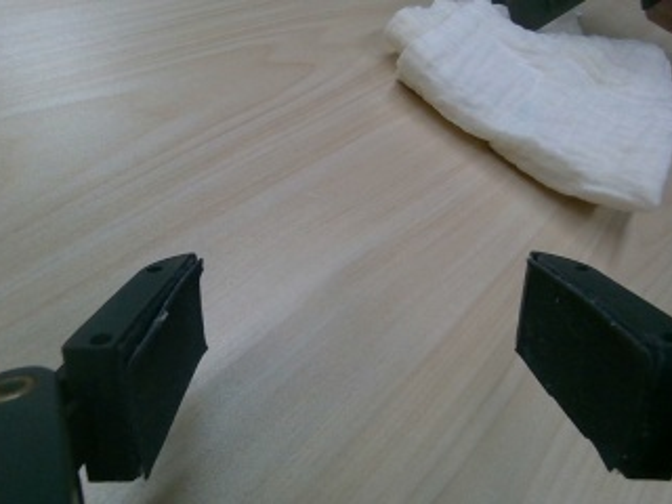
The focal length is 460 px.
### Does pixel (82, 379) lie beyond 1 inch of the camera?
Yes

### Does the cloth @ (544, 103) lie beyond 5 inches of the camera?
Yes

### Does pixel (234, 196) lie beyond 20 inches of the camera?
No

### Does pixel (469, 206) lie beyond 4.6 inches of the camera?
Yes

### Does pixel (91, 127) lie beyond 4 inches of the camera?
Yes

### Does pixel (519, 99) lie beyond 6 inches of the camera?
Yes

